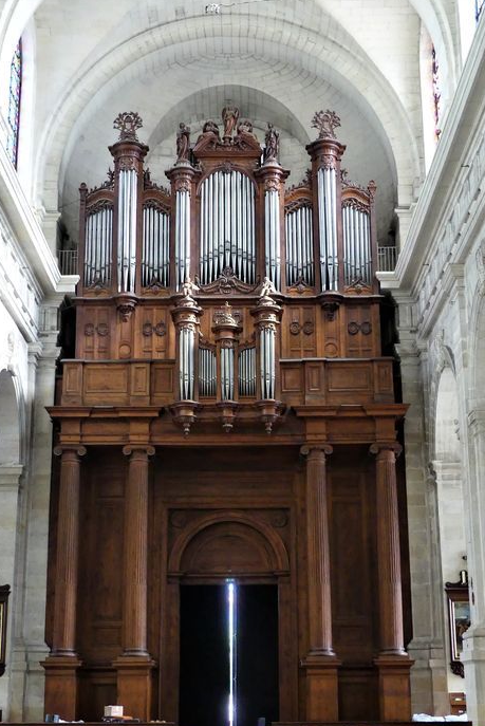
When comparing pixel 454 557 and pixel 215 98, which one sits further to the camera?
pixel 215 98

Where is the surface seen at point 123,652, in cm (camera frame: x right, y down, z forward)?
(-211, 512, 2054)

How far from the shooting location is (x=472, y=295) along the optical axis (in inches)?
676

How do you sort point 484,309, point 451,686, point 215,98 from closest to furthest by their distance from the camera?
1. point 484,309
2. point 451,686
3. point 215,98

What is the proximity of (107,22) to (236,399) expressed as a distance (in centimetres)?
808

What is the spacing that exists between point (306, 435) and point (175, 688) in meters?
5.24

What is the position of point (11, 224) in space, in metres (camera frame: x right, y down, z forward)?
(-3.92, -2.34, 19.67)

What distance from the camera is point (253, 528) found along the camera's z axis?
22.3m

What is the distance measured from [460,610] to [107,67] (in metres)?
12.7

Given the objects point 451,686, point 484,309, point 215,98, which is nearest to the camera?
point 484,309

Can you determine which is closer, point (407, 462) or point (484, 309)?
point (484, 309)

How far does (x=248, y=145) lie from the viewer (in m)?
23.2

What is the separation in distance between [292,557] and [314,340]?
13.6 feet

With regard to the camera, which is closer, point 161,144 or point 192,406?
point 192,406

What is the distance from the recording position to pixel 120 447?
21.7m

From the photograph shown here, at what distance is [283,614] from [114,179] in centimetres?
906

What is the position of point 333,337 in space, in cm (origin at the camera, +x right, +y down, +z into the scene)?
(175, -49, 2234)

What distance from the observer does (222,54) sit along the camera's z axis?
2485cm

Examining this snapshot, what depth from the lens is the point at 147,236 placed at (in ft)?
75.1

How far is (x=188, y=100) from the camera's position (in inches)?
1009

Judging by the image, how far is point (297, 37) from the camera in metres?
24.0

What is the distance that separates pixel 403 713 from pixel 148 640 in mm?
4813

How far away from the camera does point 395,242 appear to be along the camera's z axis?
24.2 metres
